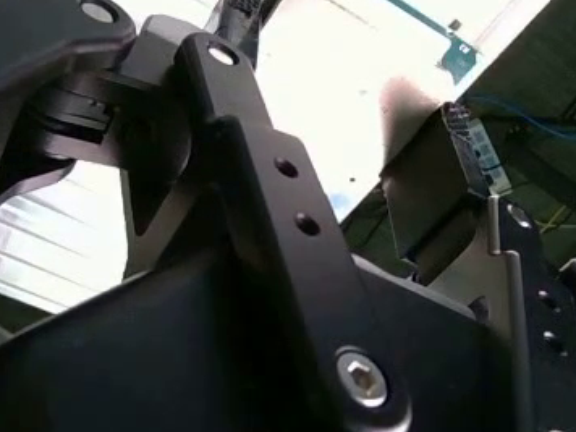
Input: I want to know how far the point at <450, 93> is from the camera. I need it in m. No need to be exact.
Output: 0.16
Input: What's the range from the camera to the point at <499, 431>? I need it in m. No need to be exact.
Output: 0.08
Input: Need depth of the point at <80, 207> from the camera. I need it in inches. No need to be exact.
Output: 22
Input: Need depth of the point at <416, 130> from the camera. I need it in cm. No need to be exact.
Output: 16
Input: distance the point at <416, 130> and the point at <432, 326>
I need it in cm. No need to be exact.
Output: 7
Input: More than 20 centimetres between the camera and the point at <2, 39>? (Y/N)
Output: N
